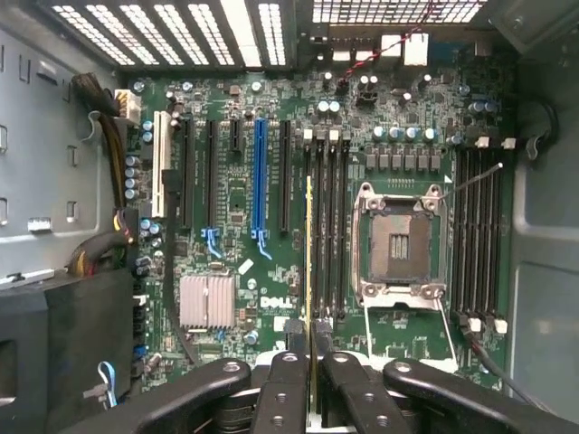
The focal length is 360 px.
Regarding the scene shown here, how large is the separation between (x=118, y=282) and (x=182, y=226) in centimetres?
6.4

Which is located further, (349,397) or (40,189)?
(40,189)

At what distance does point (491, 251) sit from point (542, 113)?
4.39 inches

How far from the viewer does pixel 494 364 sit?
0.250 m

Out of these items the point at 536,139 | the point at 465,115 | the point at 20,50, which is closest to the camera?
the point at 20,50

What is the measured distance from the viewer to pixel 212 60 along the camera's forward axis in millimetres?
280

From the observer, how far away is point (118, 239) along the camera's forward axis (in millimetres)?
247

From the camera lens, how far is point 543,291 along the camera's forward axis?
0.839 feet

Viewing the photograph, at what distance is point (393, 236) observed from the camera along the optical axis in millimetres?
296

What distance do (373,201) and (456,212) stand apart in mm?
69

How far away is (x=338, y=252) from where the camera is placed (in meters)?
0.295

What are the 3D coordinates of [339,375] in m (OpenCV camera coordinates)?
(0.014, 0.043, 0.099)

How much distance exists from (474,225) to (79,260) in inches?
11.72

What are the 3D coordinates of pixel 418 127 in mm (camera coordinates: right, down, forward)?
(107, -78, 294)

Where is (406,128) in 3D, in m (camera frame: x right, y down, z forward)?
(0.098, -0.077, 0.294)

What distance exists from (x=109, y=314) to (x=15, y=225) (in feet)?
0.278

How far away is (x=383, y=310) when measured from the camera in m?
0.298

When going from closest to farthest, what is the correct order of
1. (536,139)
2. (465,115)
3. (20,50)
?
(20,50)
(536,139)
(465,115)

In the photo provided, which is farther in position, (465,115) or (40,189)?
(465,115)

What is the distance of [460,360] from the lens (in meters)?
0.297

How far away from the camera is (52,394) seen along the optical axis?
0.638ft

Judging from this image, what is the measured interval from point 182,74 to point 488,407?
30.9 cm

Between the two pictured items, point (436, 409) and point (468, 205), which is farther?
point (468, 205)
